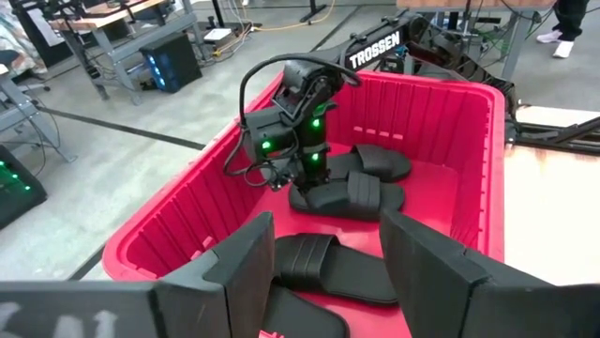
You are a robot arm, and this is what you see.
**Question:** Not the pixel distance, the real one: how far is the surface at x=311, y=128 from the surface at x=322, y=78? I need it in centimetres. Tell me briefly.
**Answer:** It's about 8.0 cm.

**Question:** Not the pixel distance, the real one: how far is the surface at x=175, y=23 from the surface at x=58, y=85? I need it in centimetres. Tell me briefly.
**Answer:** It's about 208.3 cm.

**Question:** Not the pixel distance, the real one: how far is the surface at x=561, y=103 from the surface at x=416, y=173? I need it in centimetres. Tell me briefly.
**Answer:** It's about 241.5 cm.

